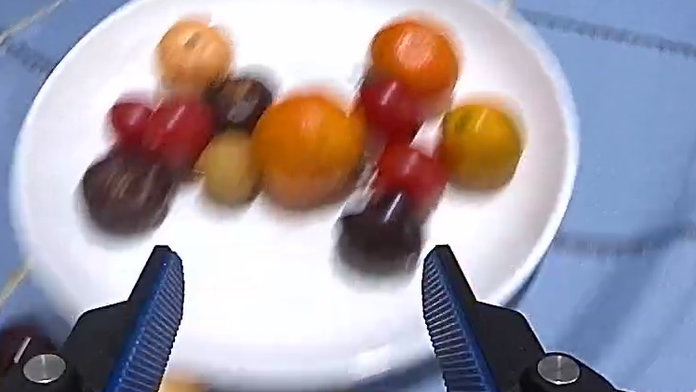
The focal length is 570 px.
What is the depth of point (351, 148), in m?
0.225
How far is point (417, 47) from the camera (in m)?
0.258
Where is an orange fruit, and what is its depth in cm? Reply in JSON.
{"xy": [309, 141], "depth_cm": 22.3}
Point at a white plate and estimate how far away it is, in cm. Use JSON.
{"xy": [273, 317], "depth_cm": 21.0}
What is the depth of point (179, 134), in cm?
24.2
